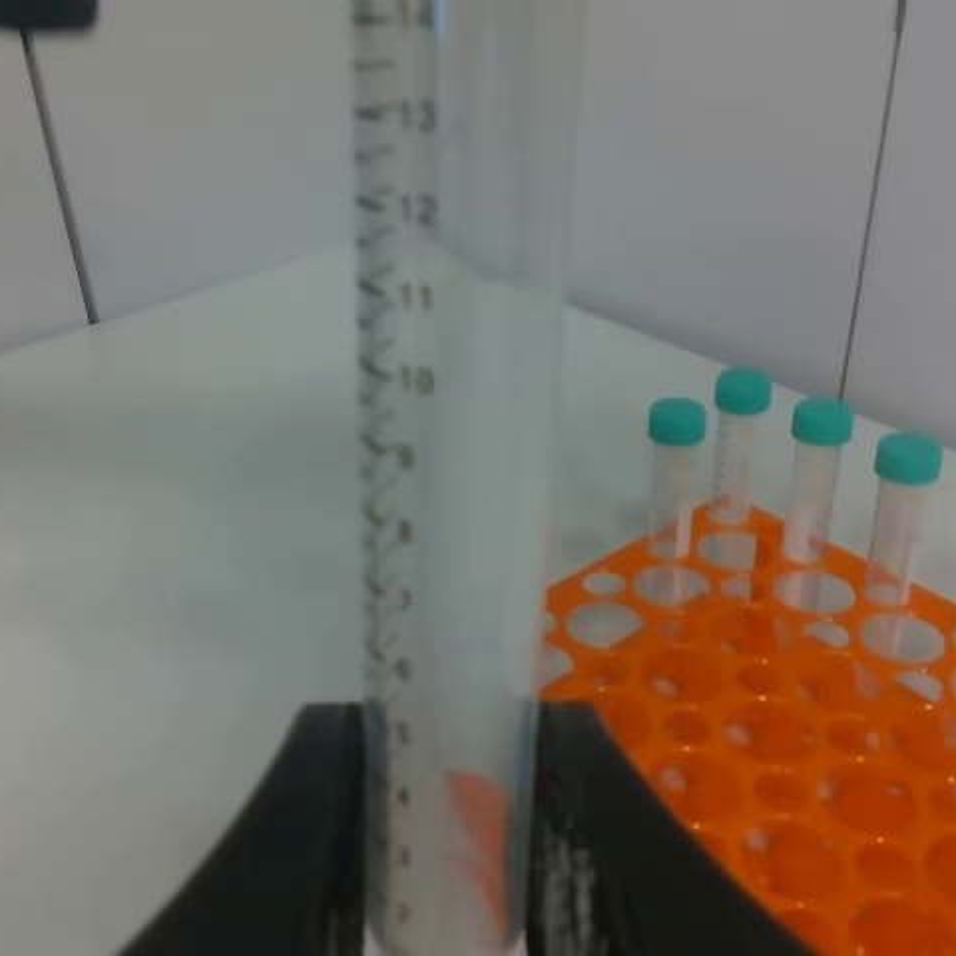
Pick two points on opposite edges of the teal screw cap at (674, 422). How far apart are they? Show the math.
Actual size ~ 2.0 cm
Edges: (650, 422), (704, 422)
Apparent size = 704 - 650 = 54 px
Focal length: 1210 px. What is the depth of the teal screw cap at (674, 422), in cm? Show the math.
Depth = focal length * actual size / apparent size = 1210 * 2.0 / 54 = 44.8 cm
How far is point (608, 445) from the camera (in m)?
0.685
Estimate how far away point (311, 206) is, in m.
0.926
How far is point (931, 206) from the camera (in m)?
0.640
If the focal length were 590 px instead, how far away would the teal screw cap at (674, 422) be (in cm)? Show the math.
Depth = focal length * actual size / apparent size = 590 * 2.0 / 54 = 21.9 cm
